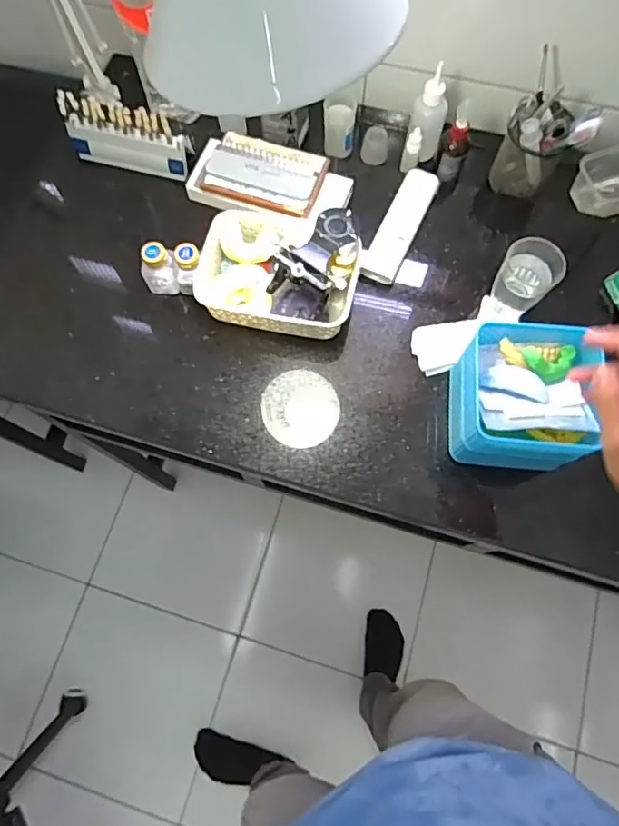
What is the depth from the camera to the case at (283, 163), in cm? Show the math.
Opposite edges: (196, 164), (349, 201)
Real size parallel to the image plane ≈ 21.6 cm
Size in pixels = √((349 − 196)² + (201 − 164)²) = 157 px
Focal length ≈ 530 px
Depth = focal length × real size ÷ size in pixels = 530 × 21.6 ÷ 157 = 72.9 cm
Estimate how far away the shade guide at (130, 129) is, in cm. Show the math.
Opposite edges: (61, 116), (188, 144)
Real size parallel to the image plane ≈ 18.4 cm
Size in pixels = √((188 − 61)² + (144 − 116)²) = 130 px
Depth = focal length × real size ÷ size in pixels = 530 × 18.4 ÷ 130 = 75.0 cm
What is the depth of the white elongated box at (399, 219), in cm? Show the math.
Opposite edges: (425, 170), (372, 280)
Real size parallel to the image plane ≈ 16.9 cm
Size in pixels = √((425 − 372)² + (280 − 170)²) = 122 px
Depth = focal length × real size ÷ size in pixels = 530 × 16.9 ÷ 122 = 73.4 cm
